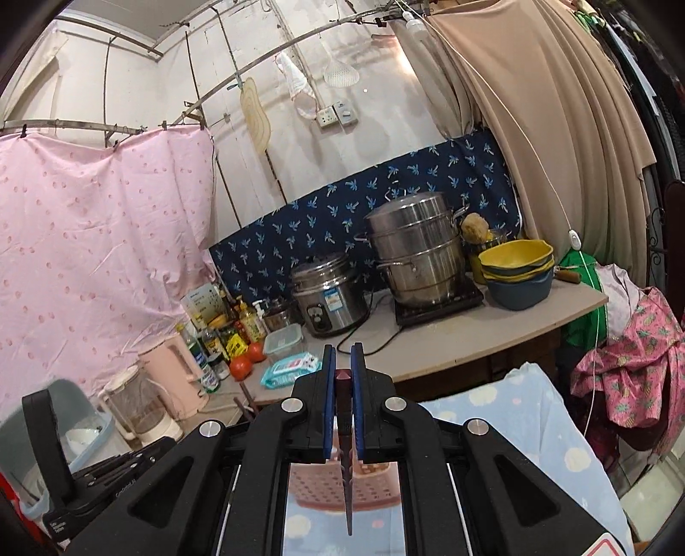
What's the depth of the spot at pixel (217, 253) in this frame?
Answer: about 124.2 cm
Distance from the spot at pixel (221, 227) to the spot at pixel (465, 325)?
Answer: about 125.2 cm
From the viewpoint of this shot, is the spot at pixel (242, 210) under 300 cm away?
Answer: yes
